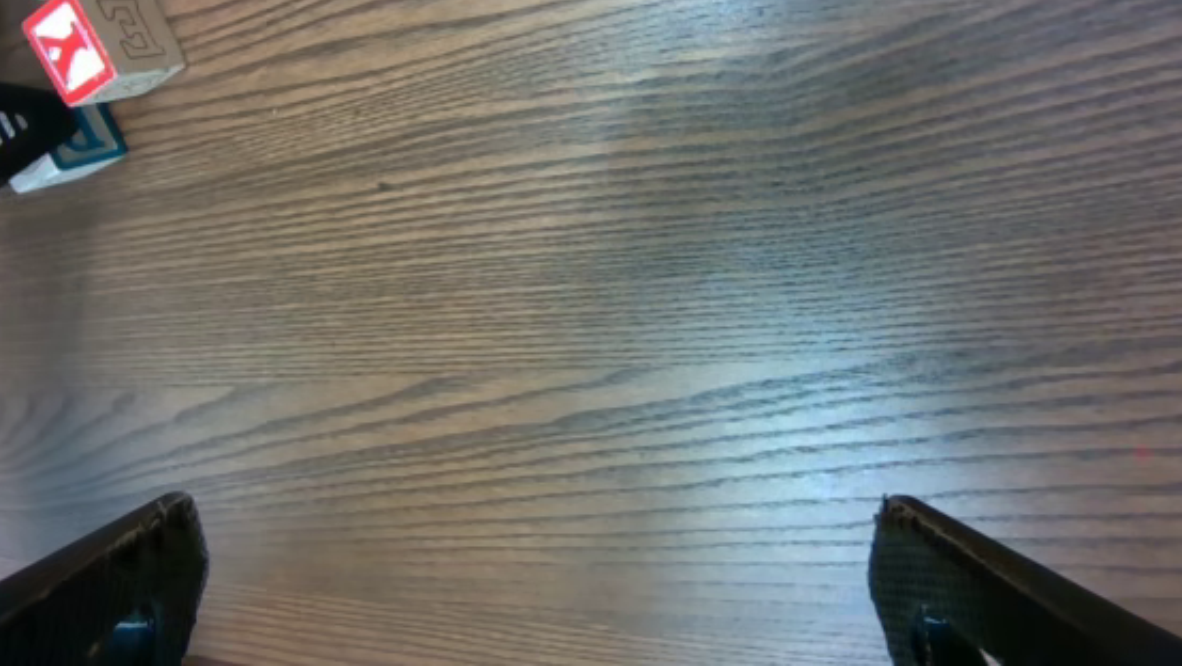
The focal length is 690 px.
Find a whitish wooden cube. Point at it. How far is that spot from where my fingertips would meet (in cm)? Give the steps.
Where the fingertips would meet: at (532, 533), depth: about 9.5 cm
Whitish wooden cube: at (105, 45), depth: about 22.2 cm
Forward = object depth - fingertip depth = 22.2 - 9.5 = 12.7 cm
Right of the fingertips: about -13.8 cm
Down from the fingertips: about -11.0 cm
Total distance = sqrt(forward^2 + right^2 + down^2) = sqrt(12.7^2 + (-13.8)^2 + (-11.0)^2) = 21.7 cm
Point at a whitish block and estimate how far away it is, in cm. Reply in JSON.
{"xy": [97, 146], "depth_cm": 26.3}
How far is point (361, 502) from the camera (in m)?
0.308
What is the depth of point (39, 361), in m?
0.356
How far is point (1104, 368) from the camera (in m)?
0.182
